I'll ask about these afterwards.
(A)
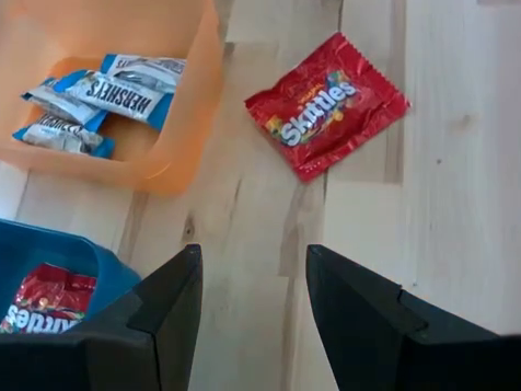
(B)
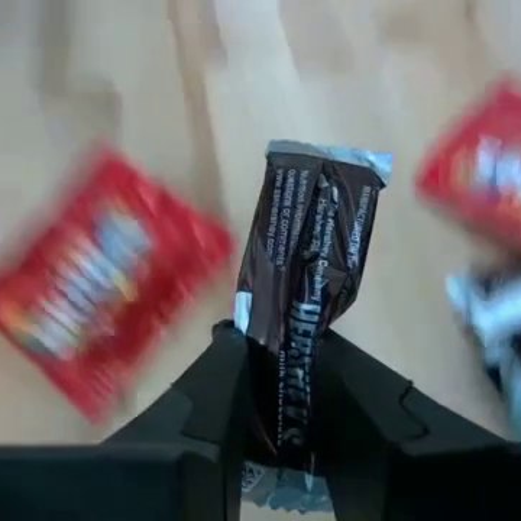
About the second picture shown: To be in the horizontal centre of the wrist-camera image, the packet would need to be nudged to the right.
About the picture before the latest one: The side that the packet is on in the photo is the left.
